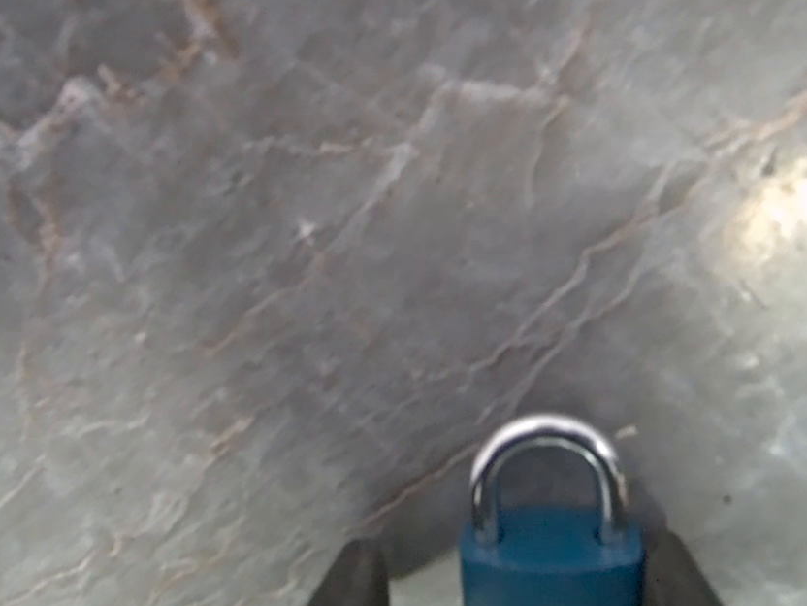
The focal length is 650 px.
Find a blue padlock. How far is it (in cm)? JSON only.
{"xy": [548, 561], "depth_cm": 8.7}
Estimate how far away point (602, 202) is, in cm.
8.1
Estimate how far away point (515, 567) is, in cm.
8.7
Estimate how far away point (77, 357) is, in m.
0.092
